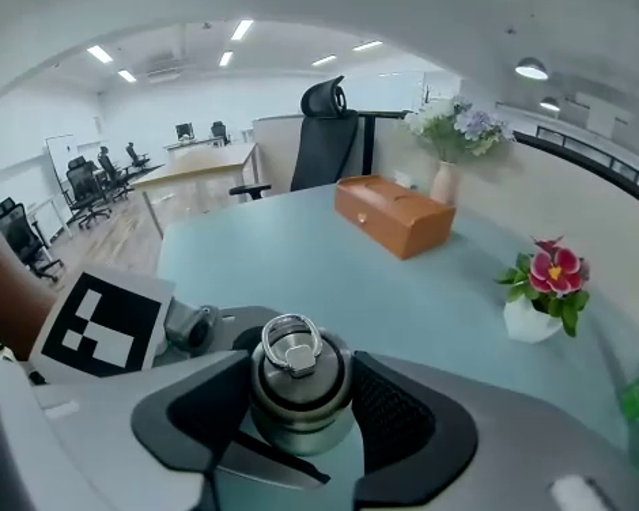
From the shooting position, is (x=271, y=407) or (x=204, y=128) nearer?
(x=271, y=407)

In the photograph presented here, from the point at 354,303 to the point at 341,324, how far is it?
0.04 metres

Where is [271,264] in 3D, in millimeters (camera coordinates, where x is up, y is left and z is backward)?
(-16, 88, -363)

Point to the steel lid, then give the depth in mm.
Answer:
[303,379], 80 mm

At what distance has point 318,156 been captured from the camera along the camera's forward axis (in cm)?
87.8

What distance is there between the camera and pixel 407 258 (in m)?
0.38

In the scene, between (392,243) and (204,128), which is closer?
(392,243)

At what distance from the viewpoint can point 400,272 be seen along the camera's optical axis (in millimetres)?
346

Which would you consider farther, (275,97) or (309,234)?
(275,97)

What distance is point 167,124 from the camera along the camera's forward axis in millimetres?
3844

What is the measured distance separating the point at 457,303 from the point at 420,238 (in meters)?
0.13

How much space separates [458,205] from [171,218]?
3.16 meters

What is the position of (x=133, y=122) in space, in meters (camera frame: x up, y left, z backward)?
(3.407, 4.646, -3.428)

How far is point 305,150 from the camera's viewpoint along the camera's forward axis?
3.240 ft

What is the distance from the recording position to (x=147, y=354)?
3.21 inches

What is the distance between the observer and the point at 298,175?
104.2cm

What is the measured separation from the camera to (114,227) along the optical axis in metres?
2.28

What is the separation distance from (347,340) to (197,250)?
1.152 feet
